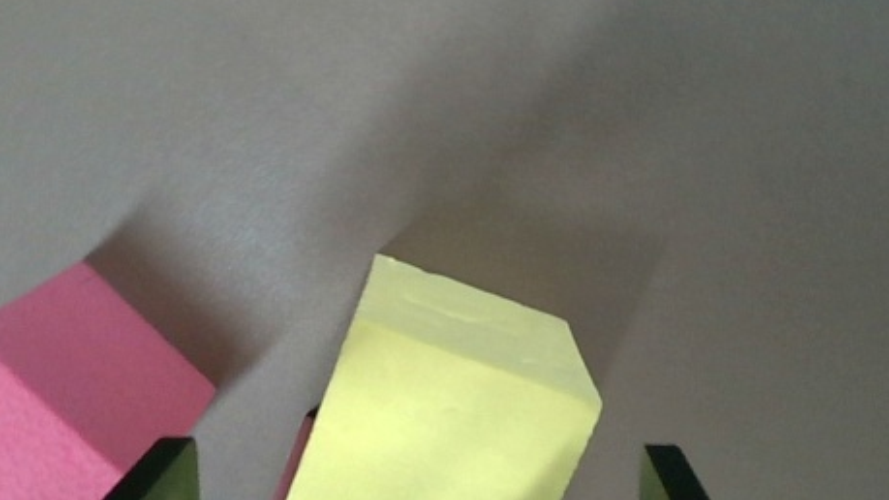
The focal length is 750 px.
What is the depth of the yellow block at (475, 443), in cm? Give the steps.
True size ~ 6.3 cm
Endpoints: (328, 390), (570, 478)
Size in pixels = sqrt((570 - 328)**2 + (478 - 390)**2) = 258 px
Distance = focal length * true size / size in pixels = 750 * 6.3 / 258 = 18.3 cm
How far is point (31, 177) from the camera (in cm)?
22.9
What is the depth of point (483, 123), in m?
0.227
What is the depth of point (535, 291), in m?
0.237
